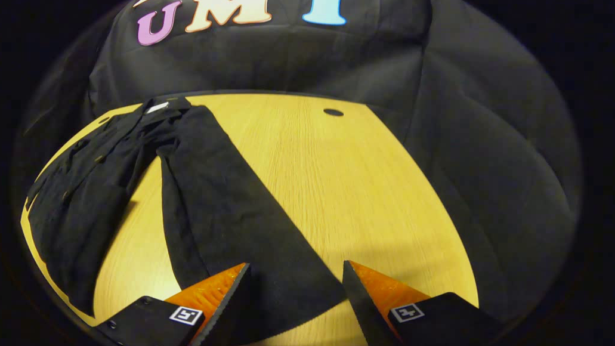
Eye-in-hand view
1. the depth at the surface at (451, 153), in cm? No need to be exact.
About 63 centimetres.
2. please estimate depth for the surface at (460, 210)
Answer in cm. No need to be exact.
Roughly 60 centimetres.
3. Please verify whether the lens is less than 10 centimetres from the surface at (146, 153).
No
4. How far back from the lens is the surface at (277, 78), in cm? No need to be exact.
Approximately 73 centimetres.
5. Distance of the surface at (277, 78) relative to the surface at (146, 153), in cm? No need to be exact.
Close to 65 centimetres.
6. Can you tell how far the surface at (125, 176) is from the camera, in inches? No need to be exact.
The depth is 8 inches.
